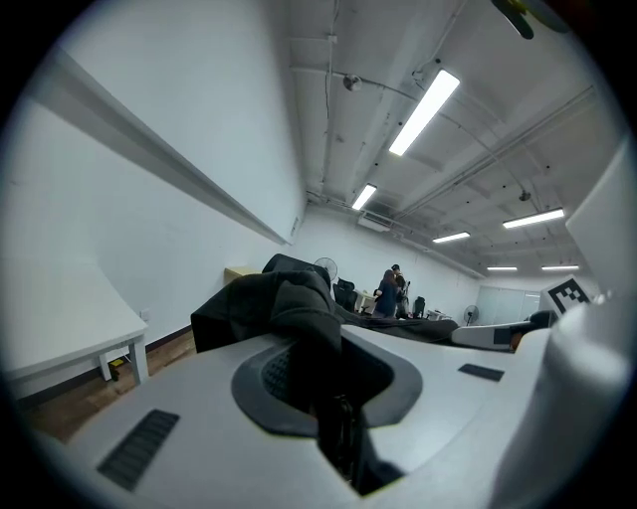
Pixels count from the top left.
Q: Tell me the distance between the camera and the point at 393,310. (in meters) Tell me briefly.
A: Looks like 2.23 m.
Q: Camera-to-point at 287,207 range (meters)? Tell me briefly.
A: 2.85 m.
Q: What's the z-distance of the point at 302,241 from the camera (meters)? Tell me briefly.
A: Approximately 4.50 m.
